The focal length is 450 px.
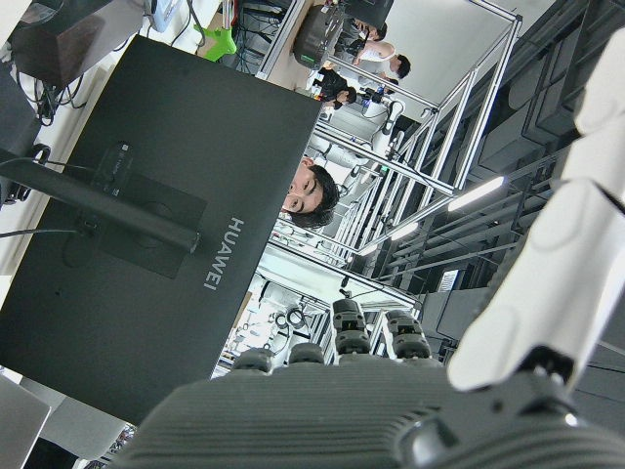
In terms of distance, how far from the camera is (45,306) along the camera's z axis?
2.092ft

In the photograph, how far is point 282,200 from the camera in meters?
0.663

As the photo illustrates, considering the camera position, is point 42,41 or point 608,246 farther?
point 42,41

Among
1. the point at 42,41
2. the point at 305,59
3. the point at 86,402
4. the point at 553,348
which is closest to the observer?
the point at 553,348

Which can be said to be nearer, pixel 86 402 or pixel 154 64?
pixel 86 402

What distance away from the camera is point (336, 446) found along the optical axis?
0.297ft

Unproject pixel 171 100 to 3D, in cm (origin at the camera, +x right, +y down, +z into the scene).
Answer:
(-21.2, -20.4, 67.3)

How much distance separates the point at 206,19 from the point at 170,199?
30.76 inches

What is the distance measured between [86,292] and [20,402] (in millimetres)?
233

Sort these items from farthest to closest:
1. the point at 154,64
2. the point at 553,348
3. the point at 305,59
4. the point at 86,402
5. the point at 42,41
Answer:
the point at 305,59 > the point at 154,64 > the point at 86,402 > the point at 42,41 > the point at 553,348

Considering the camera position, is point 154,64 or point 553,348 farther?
point 154,64

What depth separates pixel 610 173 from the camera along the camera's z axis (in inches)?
3.72

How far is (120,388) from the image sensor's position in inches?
24.65

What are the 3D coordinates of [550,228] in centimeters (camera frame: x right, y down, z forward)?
(4.8, -0.2, 9.3)

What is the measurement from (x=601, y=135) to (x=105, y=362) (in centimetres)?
66.6

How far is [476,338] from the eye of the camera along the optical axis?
93mm

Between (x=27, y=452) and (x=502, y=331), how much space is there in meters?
0.814

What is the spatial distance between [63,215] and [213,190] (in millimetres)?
218

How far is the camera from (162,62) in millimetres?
686

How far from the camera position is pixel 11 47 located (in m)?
0.585

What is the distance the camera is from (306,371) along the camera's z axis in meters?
0.112

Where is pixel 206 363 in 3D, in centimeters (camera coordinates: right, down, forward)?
(-14.9, 17.5, 62.8)

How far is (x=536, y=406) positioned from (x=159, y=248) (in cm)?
61.5
